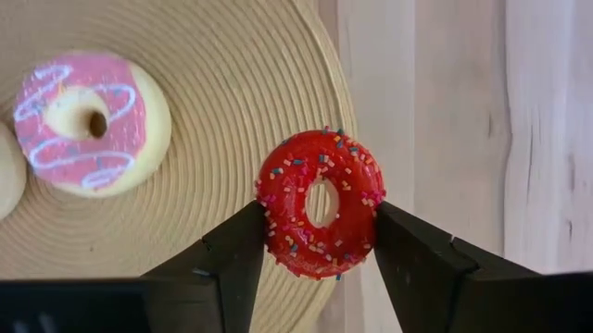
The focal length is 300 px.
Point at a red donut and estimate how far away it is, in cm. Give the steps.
Location: (320, 156)
Opposite edges: (308, 132), (337, 275)
Span in the image = sqrt((337 - 308)**2 + (275 - 132)**2) = 146 px
True span ~ 4.8 cm
Distance = focal length * true span / span in the image = 300 * 4.8 / 146 = 9.9 cm
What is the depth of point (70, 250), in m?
0.196
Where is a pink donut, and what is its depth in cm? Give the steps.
Location: (81, 91)
Opposite edges: (92, 54), (92, 195)
Span in the image = 195 - 54 = 141 px
True span ~ 7.6 cm
Distance = focal length * true span / span in the image = 300 * 7.6 / 141 = 16.2 cm
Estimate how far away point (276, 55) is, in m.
0.177
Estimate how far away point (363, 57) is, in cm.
17.7
